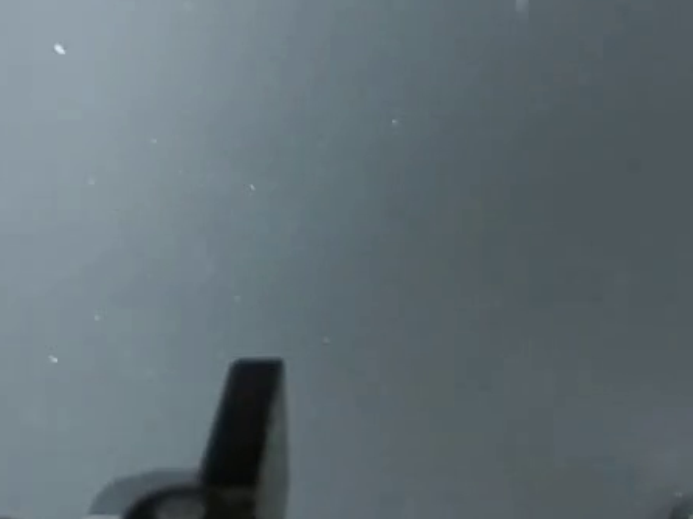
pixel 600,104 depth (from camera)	51 centimeters
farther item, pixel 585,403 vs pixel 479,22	pixel 585,403
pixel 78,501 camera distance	58 centimeters
